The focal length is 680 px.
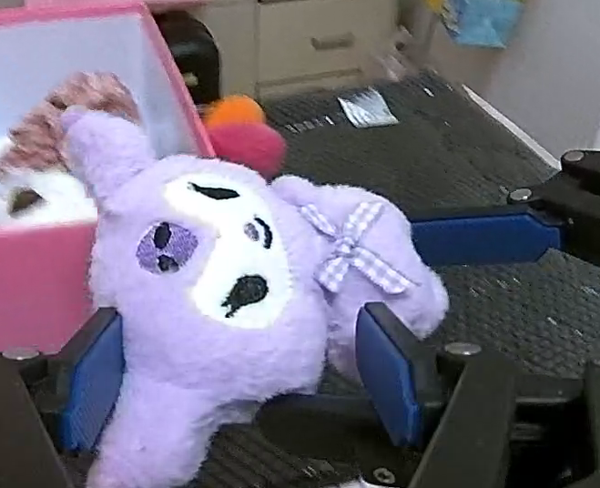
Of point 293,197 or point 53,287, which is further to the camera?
point 53,287

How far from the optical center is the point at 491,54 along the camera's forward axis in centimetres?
118.8

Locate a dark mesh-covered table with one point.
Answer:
(548, 294)

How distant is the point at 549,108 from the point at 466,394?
1.067 metres

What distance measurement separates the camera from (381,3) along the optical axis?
1.427 meters

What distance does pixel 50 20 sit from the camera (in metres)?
0.459

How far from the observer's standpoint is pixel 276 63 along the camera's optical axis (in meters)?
1.404

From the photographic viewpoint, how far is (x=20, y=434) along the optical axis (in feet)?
0.259

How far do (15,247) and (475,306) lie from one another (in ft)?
0.870

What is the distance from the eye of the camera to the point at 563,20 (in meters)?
0.975

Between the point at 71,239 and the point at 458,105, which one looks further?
the point at 458,105

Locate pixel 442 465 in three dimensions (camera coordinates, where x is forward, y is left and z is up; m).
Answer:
(0.076, -0.017, -0.026)

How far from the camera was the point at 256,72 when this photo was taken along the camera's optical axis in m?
1.396

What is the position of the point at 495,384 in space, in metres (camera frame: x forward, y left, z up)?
(0.098, -0.029, -0.021)

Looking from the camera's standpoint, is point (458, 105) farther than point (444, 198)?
Yes

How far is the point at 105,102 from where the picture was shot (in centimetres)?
42.8

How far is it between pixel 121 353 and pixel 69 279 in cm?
12.7

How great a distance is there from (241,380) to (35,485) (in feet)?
0.276

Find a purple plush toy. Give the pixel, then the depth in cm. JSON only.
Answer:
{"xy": [229, 294], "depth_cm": 15.3}
